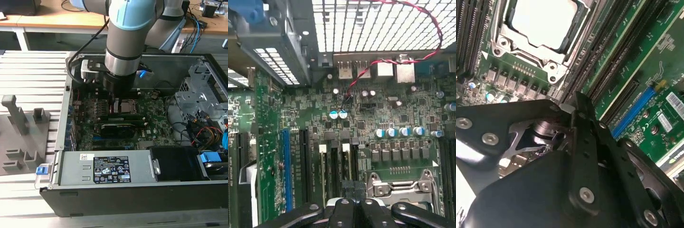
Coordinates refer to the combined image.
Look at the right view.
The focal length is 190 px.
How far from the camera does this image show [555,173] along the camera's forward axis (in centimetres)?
7.7

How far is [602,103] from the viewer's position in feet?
0.602

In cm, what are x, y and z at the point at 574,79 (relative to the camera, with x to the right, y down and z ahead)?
(0.4, -3.3, 17.7)

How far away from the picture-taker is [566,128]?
4.70 inches

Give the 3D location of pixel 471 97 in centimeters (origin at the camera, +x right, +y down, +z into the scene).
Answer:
(-10.5, -1.7, 19.8)

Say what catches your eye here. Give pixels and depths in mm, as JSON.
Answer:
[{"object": "CPU socket", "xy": [541, 21], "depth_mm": 147}]

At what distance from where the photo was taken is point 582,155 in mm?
84

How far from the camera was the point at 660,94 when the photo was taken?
162 mm

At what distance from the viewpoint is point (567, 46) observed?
0.520 feet

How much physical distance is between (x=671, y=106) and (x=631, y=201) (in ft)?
0.320

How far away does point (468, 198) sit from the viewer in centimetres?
6.7

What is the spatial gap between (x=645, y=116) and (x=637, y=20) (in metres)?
0.079

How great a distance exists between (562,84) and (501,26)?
0.072 meters

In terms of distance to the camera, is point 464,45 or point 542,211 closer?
point 542,211

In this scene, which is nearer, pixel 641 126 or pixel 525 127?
pixel 525 127

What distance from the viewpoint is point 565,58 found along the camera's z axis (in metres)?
0.165

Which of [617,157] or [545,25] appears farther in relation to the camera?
[545,25]

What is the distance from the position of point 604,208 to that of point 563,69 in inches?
5.08
